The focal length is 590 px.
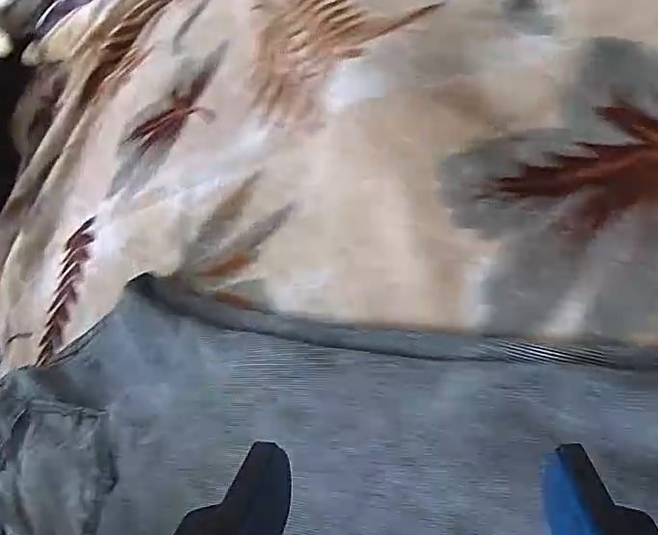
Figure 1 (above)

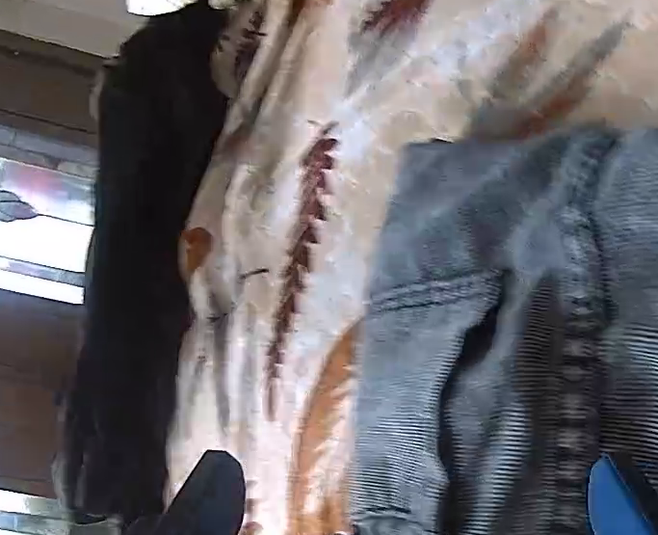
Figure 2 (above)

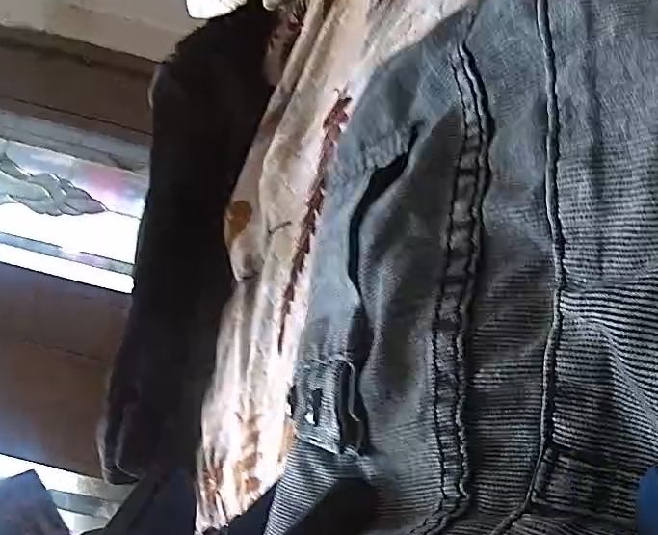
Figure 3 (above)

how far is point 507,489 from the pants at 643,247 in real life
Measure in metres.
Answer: 0.065 metres.
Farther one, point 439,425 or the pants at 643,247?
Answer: Point 439,425.
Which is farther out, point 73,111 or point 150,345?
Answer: Point 73,111.
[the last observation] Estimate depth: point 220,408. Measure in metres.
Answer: 0.598 metres.
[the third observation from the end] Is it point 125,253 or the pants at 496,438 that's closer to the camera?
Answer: The pants at 496,438.
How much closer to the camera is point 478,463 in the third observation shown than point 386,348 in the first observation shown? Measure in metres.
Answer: 0.108 metres.
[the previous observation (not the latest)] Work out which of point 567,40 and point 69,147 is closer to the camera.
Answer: Point 567,40.
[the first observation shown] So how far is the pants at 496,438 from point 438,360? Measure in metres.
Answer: 0.041 metres.
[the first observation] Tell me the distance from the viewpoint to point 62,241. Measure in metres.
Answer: 0.545 metres.
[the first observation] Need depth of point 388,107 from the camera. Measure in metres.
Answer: 0.278 metres.
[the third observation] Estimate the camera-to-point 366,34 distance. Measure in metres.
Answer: 0.482 metres.
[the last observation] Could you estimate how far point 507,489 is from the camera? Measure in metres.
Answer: 0.129 metres.
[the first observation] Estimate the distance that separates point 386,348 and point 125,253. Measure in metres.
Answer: 0.274 metres.
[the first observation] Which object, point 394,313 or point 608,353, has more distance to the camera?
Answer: Point 394,313.
